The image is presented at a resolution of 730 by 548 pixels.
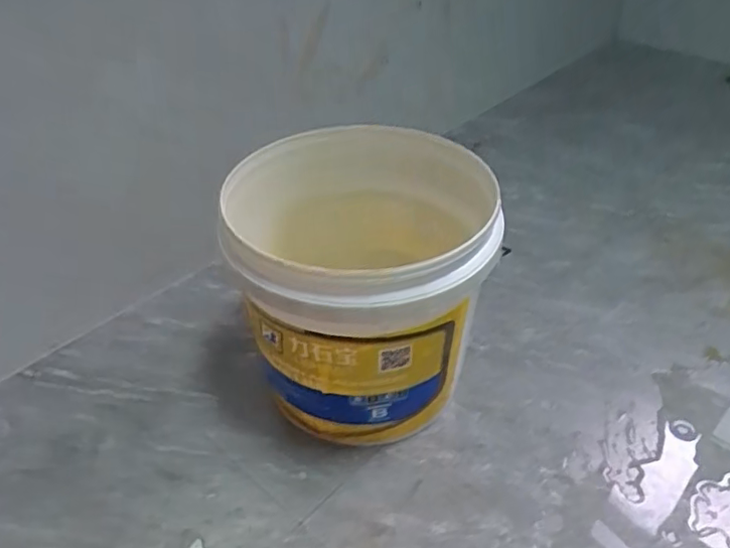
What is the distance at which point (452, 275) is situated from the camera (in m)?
0.486

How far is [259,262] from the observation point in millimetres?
477

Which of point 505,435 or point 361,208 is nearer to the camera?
point 505,435

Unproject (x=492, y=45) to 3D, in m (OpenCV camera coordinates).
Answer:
(0.258, -0.461, 1.192)

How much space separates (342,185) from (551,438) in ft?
1.158

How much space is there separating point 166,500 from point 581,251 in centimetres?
62.3

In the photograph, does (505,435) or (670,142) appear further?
(670,142)

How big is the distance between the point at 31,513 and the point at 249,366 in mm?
258

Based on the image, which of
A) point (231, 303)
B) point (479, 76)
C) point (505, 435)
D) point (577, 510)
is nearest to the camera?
point (577, 510)

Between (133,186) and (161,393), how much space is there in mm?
307

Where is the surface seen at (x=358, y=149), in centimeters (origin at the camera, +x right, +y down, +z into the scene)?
(-0.7, -13.6, 64.5)

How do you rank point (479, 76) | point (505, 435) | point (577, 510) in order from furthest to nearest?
point (479, 76), point (505, 435), point (577, 510)

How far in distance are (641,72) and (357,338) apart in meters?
1.181

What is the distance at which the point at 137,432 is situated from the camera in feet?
2.079

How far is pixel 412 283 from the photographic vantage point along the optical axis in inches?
18.35

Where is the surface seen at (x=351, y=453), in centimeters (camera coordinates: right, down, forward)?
(-1.4, 18.6, 61.1)

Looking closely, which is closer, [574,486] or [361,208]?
[574,486]

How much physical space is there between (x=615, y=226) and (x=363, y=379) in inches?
22.28

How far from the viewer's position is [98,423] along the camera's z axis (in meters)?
0.640

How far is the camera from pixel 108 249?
83.8 cm

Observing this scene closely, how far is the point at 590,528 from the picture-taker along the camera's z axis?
543 millimetres

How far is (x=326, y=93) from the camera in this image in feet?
3.254

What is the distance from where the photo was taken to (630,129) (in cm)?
114.5
